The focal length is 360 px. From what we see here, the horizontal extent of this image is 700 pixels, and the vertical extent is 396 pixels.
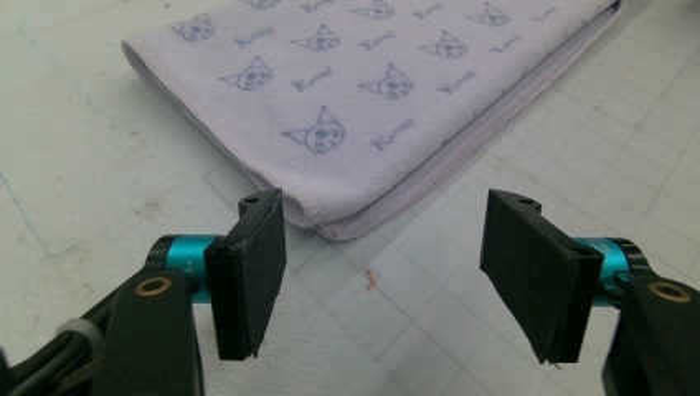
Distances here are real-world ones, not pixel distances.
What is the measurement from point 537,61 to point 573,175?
0.267ft

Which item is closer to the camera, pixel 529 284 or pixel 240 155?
pixel 529 284

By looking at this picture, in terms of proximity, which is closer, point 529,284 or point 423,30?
point 529,284

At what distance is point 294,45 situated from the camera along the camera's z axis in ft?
0.71

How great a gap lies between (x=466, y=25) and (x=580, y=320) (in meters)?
0.22

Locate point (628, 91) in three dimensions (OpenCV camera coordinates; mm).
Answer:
(176, -67, 225)

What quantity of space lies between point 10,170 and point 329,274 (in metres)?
0.17

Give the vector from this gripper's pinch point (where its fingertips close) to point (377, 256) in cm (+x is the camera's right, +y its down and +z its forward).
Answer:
(0.2, 1.8, 4.1)

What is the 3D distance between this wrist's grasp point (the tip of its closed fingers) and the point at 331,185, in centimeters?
4.5

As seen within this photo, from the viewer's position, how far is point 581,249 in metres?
0.07

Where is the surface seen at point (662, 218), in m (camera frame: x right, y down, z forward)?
(0.148, 0.010, 0.169)

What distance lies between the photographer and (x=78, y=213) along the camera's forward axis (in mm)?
164

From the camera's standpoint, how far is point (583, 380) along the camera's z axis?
128 mm

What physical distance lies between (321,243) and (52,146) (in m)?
0.16

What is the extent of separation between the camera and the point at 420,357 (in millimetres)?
131

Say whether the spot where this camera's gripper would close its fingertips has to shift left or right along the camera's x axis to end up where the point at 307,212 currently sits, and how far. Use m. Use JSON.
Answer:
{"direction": "left", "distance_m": 0.026}

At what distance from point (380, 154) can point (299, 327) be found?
0.275 feet

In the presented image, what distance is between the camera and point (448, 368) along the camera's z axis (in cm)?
12.9

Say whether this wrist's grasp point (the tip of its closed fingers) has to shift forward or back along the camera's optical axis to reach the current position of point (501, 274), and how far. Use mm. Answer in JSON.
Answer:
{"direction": "back", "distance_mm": 21}

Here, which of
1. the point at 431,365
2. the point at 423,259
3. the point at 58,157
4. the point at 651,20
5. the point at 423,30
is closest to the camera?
the point at 431,365

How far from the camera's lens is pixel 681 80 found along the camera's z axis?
0.23 metres

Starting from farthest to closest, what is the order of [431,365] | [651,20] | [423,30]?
[651,20] > [423,30] > [431,365]

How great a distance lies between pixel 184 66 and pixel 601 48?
0.28 metres

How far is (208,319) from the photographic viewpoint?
13.3 cm

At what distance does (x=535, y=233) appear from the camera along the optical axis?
0.258ft

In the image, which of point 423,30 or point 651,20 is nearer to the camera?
point 423,30

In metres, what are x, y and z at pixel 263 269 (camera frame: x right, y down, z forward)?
(-0.020, 0.016, 0.082)
